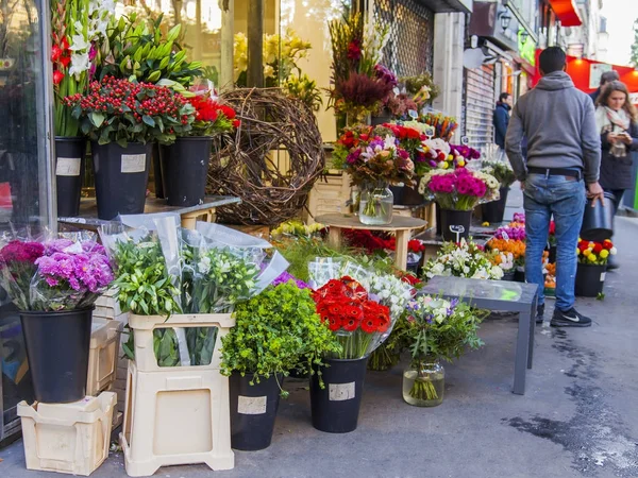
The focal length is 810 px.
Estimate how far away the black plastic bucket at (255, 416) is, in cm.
368.2
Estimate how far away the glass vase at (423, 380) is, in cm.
442.6
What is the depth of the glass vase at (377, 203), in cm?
577.3
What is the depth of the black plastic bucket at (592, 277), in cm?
749.2
